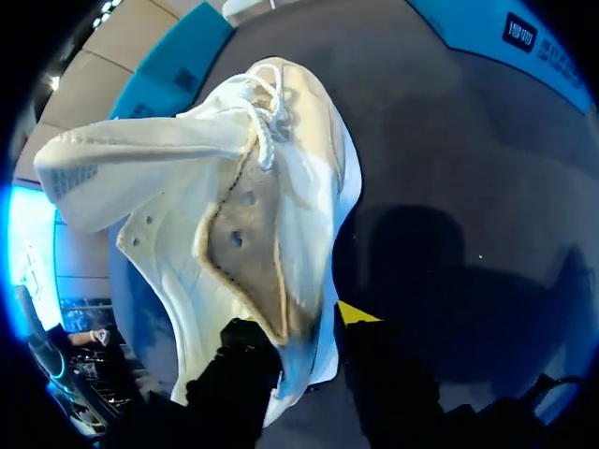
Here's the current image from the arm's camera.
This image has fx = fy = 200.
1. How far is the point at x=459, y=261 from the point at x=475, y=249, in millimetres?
Around 18 mm.
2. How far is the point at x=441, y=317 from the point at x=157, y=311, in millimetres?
Around 402 mm.
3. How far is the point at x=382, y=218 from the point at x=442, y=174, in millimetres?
Around 61 mm.
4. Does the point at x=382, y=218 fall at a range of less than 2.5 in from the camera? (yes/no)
No.
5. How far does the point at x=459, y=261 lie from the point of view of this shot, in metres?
0.116 m.
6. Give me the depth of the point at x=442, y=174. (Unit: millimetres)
124 mm, roughly.
